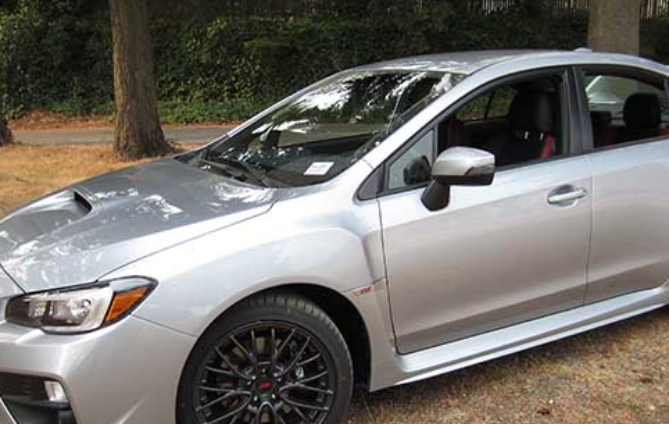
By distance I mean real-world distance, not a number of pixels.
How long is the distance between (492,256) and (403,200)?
514 millimetres

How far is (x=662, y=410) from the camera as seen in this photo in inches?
130

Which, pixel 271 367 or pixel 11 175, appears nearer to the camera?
pixel 271 367

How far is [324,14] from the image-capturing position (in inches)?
687

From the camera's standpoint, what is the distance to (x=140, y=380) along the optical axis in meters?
2.64

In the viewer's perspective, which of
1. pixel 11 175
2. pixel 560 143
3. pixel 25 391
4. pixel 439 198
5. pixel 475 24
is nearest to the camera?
pixel 25 391

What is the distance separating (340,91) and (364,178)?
3.83 feet

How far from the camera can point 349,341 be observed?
125 inches

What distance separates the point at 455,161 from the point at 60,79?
53.4 feet

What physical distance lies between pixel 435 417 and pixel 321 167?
4.03ft

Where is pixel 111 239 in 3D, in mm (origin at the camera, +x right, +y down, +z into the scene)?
(-849, 106, 2852)

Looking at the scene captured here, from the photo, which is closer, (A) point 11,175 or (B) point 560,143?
(B) point 560,143

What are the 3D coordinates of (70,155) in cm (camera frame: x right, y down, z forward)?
(-374, -81, 1062)

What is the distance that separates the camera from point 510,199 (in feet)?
11.1

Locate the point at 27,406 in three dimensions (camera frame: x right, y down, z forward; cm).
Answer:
(-110, 70, 270)

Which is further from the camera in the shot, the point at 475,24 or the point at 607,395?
the point at 475,24

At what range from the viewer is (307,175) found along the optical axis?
331 cm

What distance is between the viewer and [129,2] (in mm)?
9687

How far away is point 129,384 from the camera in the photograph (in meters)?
2.62

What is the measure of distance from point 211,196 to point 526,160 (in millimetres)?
1551

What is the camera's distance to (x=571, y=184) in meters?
3.55

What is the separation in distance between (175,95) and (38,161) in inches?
288

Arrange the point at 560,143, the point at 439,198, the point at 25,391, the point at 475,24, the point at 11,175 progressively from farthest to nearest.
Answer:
the point at 475,24, the point at 11,175, the point at 560,143, the point at 439,198, the point at 25,391
